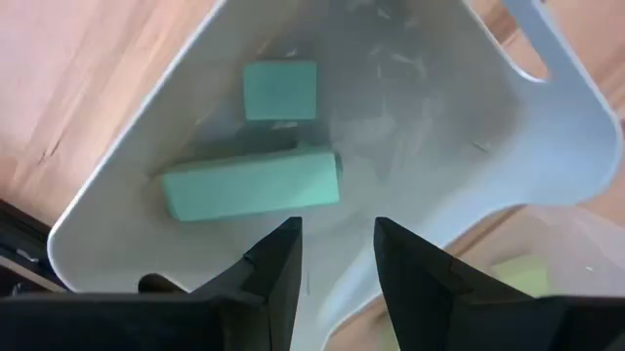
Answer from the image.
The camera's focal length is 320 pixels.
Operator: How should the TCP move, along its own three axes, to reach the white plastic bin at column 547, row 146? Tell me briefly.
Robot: The fingertips need to go 89 mm right, 23 mm up and 34 mm forward.
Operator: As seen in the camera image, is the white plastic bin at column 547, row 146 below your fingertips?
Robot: No.
